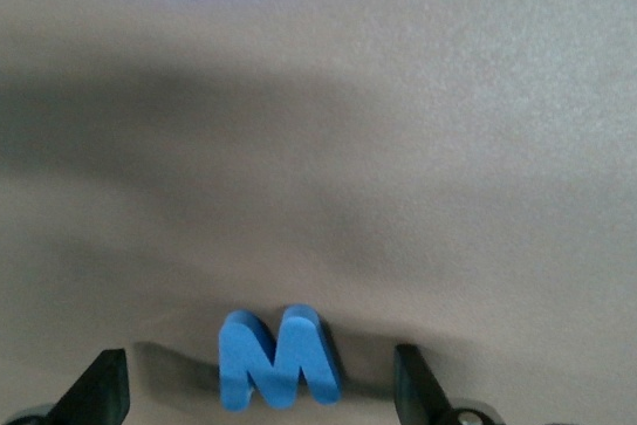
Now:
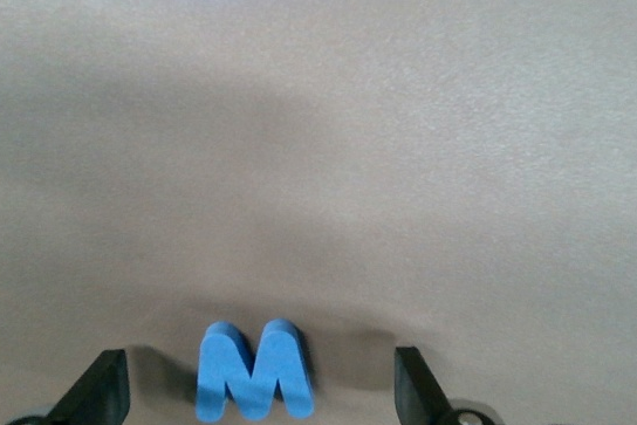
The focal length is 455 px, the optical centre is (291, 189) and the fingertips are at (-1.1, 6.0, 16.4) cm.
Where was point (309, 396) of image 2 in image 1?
[335, 383]
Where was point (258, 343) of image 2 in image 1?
[278, 330]
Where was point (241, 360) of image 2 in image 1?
[261, 348]
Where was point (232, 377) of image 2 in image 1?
[254, 366]
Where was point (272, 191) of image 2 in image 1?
[278, 172]
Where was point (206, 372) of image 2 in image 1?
[227, 362]
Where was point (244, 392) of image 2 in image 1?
[267, 381]
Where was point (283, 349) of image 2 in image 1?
[304, 336]
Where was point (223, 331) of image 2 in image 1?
[241, 320]
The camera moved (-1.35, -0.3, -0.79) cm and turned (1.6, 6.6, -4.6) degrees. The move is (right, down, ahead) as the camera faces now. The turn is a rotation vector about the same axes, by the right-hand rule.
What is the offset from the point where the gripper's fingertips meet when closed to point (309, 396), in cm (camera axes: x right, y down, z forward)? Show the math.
In image 1: (335, 383)
Lens distortion: small
Without the rotation = (335, 383) rotated by (-1.6, -6.6, 4.6) degrees = (266, 399)
Parallax in x = 266 - 309 = -43 px
Pixels from centre = 266 - 291 = -25 px
Depth = (focal length · move right - pixels from centre · move ahead) / parallax = (455 · (-1.35) - (-25) · (-0.79)) / (-43) = (-614.25 - 19.75) / (-43) = -634 / (-43) = 14.7 cm
Right of the camera = (x - centre x) · depth / focal length = (309 - 291) · 14.7 / 455 = 0.6 cm
Down from the camera = (y - centre y) · depth / focal length = (396 - 189) · 14.7 / 455 = 6.7 cm
From the fingertips = (right, down, depth) - fingertips = (0.6, 6.7, 14.7) - (-1.1, 6.0, 16.4) = (1.7, 0.7, -1.7) cm
Between the fingers? yes
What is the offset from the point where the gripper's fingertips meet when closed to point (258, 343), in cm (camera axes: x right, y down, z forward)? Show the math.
In image 1: (278, 330)
Lens distortion: small
Without the rotation = (278, 330) rotated by (-1.6, -6.6, 4.6) degrees = (213, 342)
Parallax in x = 213 - 258 = -45 px
Pixels from centre = 213 - 291 = -78 px
Depth = (focal length · move right - pixels from centre · move ahead) / parallax = (455 · (-1.35) - (-78) · (-0.79)) / (-45) = (-614.25 - 61.62) / (-45) = -675.87 / (-45) = 15.0 cm
Right of the camera = (x - centre x) · depth / focal length = (258 - 291) · 15.0 / 455 = -1.1 cm
Down from the camera = (y - centre y) · depth / focal length = (343 - 189) · 15.0 / 455 = 5.1 cm
From the fingertips = (right, down, depth) - fingertips = (-1.1, 5.1, 15.0) - (-1.1, 6.0, 16.4) = (0.0, -0.9, -1.4) cm
Between the fingers? maybe
